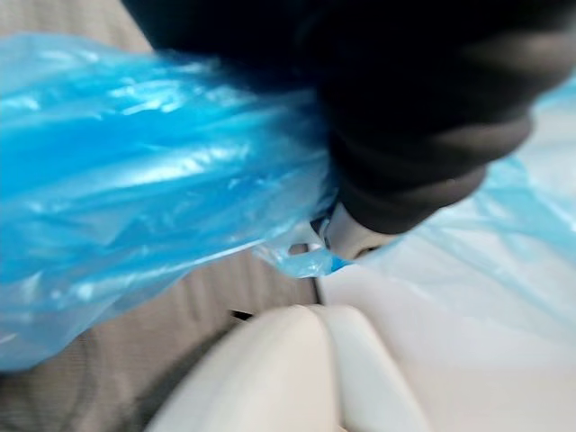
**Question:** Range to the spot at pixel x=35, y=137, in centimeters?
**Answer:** Roughly 8.7 centimeters.

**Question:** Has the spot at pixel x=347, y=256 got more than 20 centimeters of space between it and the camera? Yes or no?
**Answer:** no

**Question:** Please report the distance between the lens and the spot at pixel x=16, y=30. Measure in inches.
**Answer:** Roughly 21.1 inches.

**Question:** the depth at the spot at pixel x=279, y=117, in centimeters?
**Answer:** Around 8.2 centimeters.

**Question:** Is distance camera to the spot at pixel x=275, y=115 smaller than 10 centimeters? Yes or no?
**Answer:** yes

